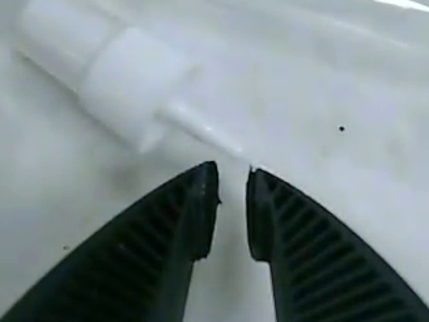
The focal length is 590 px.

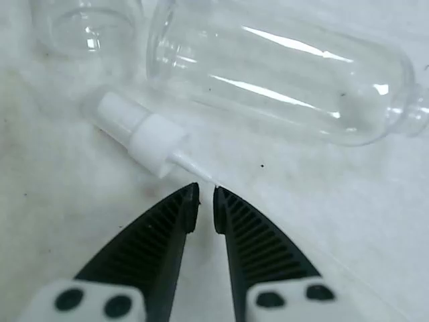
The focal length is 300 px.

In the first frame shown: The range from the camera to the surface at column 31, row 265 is 5.7 in.
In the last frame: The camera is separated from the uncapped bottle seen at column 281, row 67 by 6.1 in.
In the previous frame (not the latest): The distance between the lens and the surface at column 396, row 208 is 5.6 in.
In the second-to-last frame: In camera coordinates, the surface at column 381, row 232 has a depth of 5.6 in.
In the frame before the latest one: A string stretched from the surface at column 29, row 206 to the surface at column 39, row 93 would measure 1.1 in.
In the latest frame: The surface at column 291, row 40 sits 6.2 in from the camera.
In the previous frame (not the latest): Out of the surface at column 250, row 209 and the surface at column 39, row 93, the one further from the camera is the surface at column 39, row 93.
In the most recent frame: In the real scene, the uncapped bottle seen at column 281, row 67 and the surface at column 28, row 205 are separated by 5.5 in, point to point.
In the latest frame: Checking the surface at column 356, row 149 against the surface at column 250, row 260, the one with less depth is the surface at column 250, row 260.
